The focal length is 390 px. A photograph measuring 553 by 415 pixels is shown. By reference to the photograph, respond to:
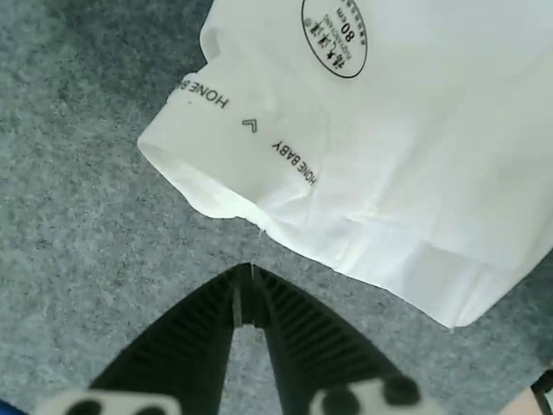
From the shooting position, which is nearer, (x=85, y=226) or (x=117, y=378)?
(x=117, y=378)

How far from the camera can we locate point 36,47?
0.491ft

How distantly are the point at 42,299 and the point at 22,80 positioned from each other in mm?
102

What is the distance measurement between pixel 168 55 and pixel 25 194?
0.290 feet

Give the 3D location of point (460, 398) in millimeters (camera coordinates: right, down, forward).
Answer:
(105, 107, 221)

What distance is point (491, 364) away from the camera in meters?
0.21

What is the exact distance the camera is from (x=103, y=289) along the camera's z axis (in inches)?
7.47

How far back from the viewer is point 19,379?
20.8cm

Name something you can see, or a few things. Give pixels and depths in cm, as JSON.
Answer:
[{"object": "grey table", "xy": [79, 217], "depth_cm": 17.6}]

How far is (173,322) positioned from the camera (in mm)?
102

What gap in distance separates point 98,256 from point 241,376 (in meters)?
0.10

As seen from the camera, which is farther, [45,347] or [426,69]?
[45,347]

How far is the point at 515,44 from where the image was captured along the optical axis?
0.15m

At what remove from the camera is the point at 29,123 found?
160mm

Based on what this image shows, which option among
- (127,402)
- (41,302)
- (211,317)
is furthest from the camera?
(41,302)

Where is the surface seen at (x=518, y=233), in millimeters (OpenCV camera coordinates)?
(107, 11, 172)

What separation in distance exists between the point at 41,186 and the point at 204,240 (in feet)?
0.24

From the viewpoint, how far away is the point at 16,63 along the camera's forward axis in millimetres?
151
